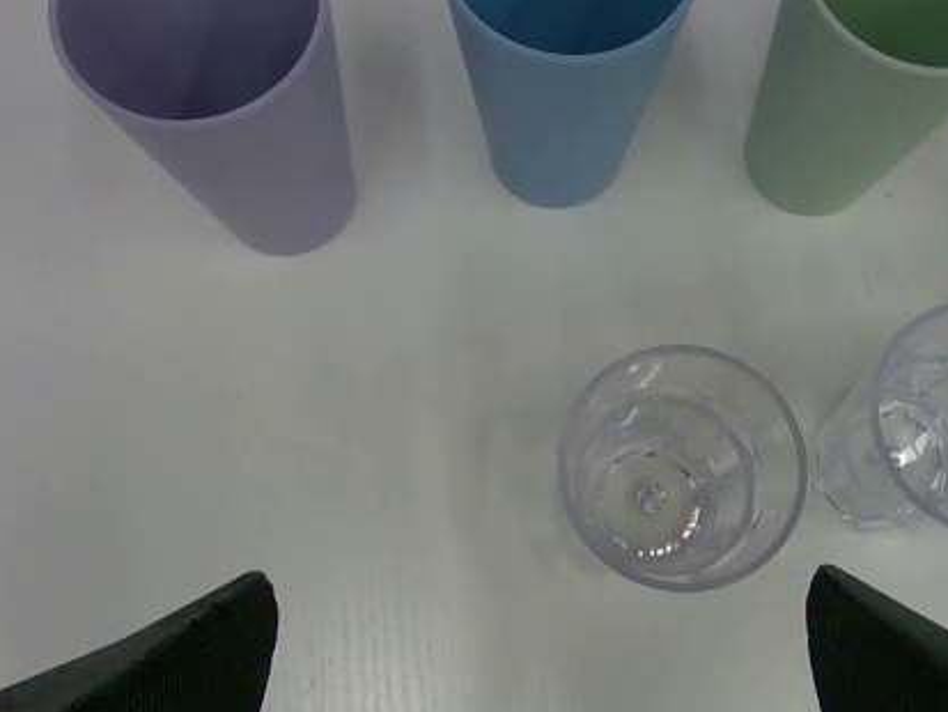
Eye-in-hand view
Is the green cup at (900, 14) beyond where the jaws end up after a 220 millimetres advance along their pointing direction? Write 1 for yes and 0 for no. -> 1
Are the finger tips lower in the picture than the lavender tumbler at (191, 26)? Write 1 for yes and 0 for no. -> 1
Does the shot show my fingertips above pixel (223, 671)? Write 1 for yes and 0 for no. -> 1
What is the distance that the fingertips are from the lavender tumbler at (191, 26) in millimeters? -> 290 millimetres
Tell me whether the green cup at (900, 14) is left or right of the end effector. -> Right
